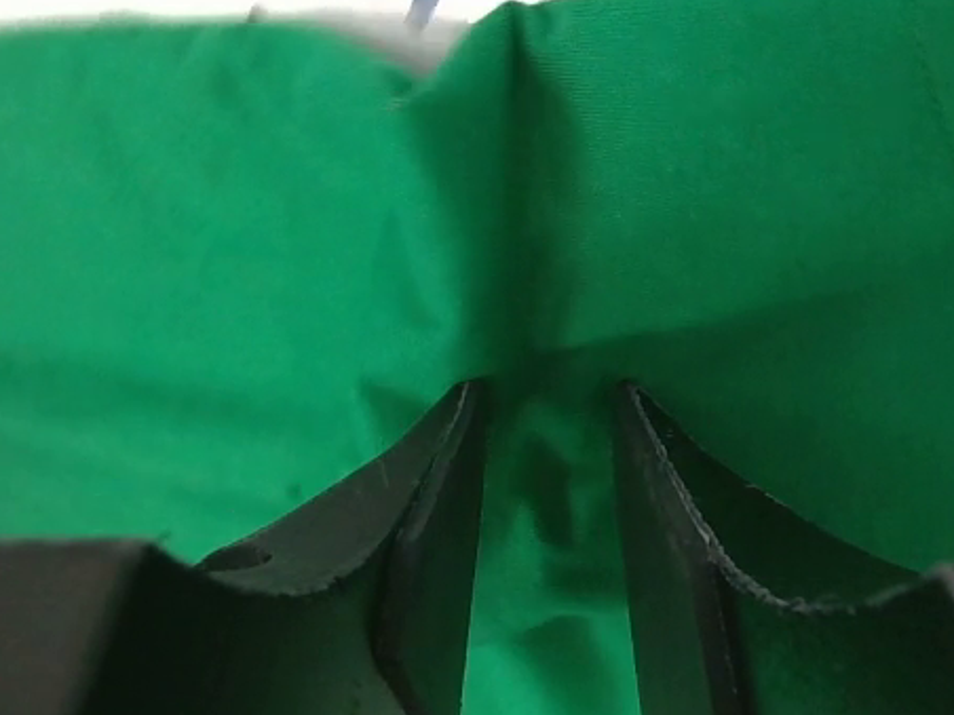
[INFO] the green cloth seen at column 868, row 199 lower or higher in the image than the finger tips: higher
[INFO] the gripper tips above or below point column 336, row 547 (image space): above
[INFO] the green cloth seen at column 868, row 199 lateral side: right
